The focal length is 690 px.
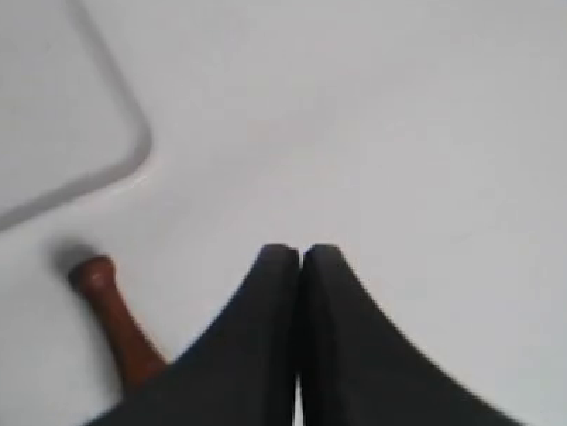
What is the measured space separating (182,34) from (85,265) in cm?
15.4

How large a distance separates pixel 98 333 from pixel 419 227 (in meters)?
0.194

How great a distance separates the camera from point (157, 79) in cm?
41.1

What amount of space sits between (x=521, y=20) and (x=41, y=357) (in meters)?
0.371

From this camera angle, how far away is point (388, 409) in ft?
0.228

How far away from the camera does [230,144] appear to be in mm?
412

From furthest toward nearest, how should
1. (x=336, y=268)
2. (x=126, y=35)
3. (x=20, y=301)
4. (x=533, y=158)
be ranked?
(x=533, y=158)
(x=126, y=35)
(x=20, y=301)
(x=336, y=268)

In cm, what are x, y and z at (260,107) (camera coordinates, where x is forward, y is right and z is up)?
(42.0, -1.4, 6.4)

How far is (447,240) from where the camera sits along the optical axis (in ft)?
1.399

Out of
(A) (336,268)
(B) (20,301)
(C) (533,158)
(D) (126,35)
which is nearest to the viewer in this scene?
(A) (336,268)

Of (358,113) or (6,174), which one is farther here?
(358,113)

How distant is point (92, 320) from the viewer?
0.377 meters

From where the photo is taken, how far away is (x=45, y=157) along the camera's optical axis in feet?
1.273

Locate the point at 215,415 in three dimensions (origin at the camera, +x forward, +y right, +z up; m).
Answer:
(0.068, -0.006, -0.019)

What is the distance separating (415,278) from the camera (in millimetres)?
417

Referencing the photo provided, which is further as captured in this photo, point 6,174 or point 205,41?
point 205,41

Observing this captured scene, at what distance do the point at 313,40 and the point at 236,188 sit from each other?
0.112 m

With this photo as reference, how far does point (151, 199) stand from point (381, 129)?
0.149 meters

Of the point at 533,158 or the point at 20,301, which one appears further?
the point at 533,158

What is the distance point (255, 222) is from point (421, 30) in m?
0.175

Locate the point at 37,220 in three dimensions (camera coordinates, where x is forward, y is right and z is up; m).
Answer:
(0.381, -0.133, -0.004)

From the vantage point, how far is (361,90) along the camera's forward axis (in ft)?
1.434

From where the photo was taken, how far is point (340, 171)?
422 millimetres
